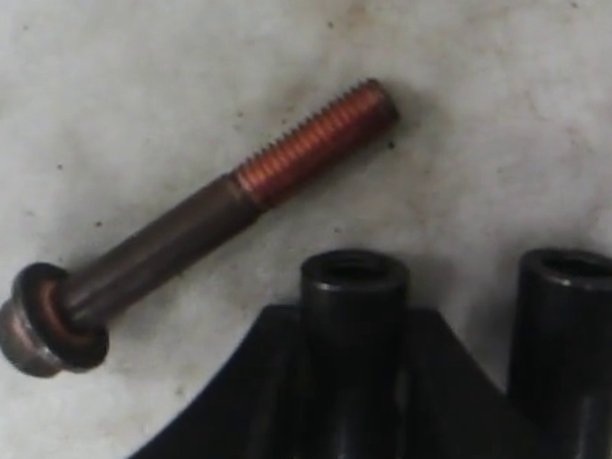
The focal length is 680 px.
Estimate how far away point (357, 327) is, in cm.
10.3
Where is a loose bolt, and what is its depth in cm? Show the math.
Pixel: (195, 225)
Opposite edges: (1, 350), (331, 167)
Apparent size = sqrt((331 - 1)**2 + (350 - 167)**2) = 377 px
Physical size ~ 6.0 cm
Depth = focal length * physical size / apparent size = 680 * 6.0 / 377 = 10.8 cm
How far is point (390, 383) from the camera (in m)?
0.107
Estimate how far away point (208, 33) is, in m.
0.110
